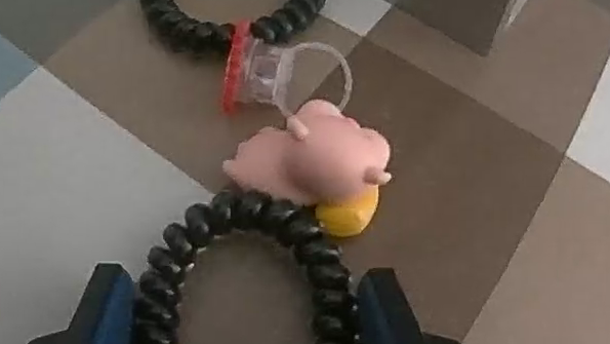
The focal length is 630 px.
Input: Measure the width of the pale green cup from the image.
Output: not visible
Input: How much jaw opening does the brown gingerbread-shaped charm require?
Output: no brown gingerbread-shaped charm in view
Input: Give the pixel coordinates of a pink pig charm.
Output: (317, 159)
